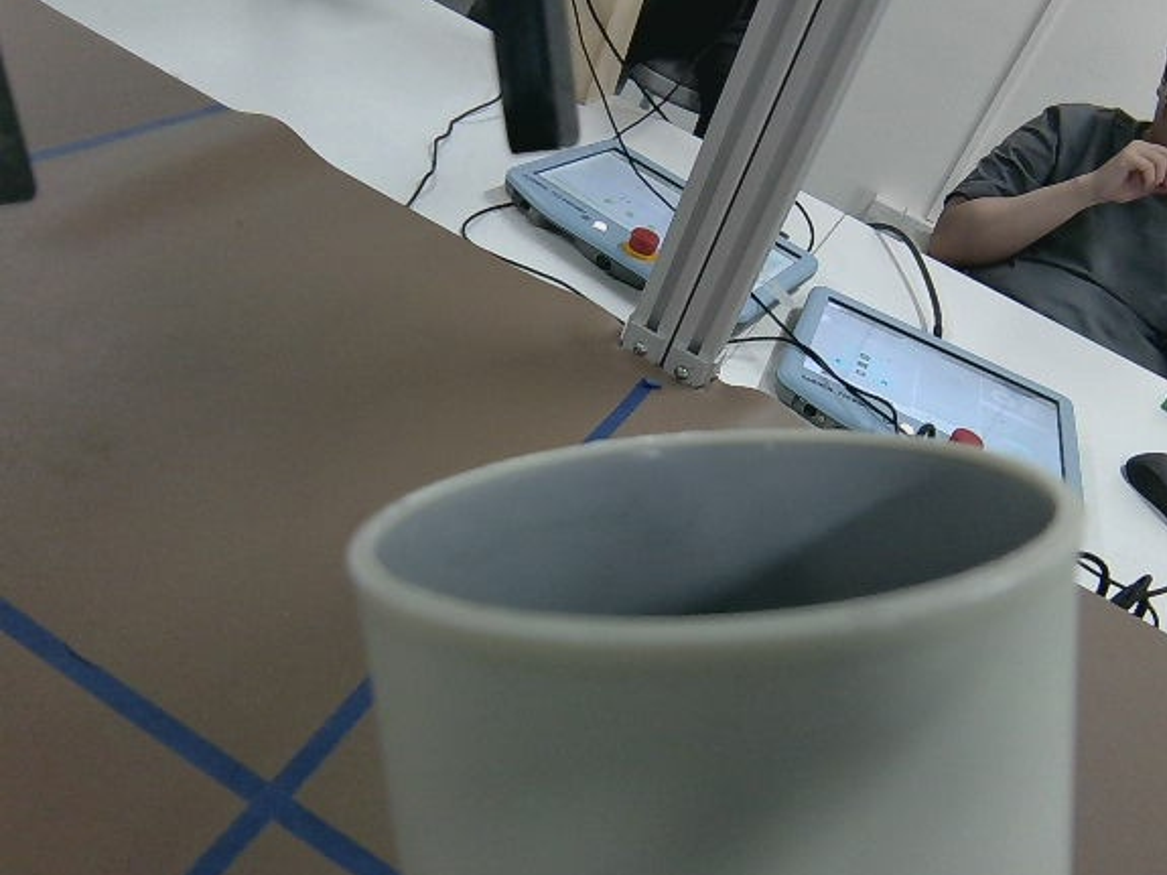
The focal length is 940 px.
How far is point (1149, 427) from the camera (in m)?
1.082
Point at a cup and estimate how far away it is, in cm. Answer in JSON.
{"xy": [737, 677], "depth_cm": 8.3}
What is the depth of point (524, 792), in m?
0.091
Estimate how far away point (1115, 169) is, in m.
1.392
